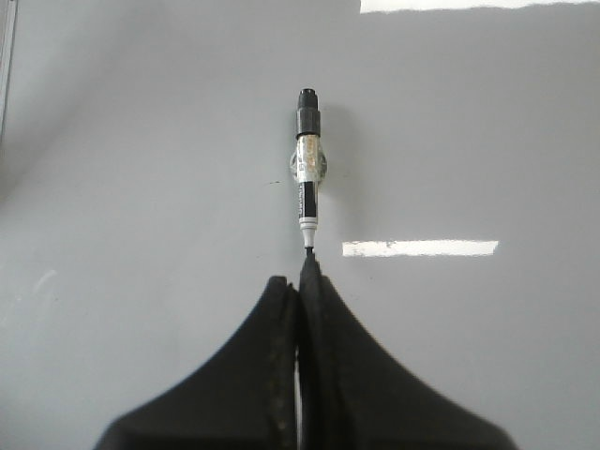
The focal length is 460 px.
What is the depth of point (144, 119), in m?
0.391
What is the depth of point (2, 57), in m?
0.398
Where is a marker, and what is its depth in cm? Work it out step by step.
Position in the image: (311, 166)
Edge pixels: (301, 91), (316, 229)
Size in the image = sqrt((316 - 301)^2 + (229 - 91)^2) = 139 px
Actual size ≈ 10.7 cm
Distance = focal length * actual size / size in the image = 460 * 10.7 / 139 = 35.4 cm
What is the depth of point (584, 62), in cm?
39.4
